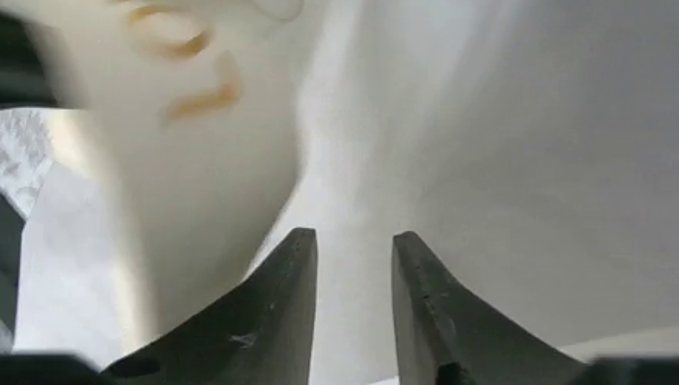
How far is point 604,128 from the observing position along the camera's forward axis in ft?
0.559

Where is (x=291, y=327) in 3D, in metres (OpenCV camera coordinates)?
(-0.008, 0.022, 0.112)

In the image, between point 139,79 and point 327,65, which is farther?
point 327,65

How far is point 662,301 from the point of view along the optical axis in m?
0.177

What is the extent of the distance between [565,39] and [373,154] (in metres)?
0.074

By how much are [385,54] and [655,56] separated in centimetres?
7.8

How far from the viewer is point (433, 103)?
0.652ft

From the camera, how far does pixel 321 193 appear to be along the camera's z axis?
24.3cm

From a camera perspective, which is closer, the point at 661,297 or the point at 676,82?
the point at 676,82

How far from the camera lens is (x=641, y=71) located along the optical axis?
0.160m

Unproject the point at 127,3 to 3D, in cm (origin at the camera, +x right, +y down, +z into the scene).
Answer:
(-3.1, -2.8, 9.8)

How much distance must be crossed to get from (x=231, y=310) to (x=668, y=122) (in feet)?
0.397

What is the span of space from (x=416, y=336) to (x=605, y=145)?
9.3 centimetres

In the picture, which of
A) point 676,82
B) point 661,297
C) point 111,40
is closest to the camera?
point 111,40

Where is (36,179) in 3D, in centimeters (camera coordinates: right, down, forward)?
(-17.5, -0.8, 38.8)

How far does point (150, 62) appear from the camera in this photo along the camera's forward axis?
0.320 ft

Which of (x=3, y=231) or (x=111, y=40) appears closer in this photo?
(x=111, y=40)

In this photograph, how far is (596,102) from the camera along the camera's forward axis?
0.556 ft

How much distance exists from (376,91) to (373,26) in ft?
0.066

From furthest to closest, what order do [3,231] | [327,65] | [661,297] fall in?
1. [3,231]
2. [327,65]
3. [661,297]

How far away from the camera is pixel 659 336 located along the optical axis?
0.181 meters

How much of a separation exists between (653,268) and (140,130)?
0.463 feet

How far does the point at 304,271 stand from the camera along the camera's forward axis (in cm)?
12.8
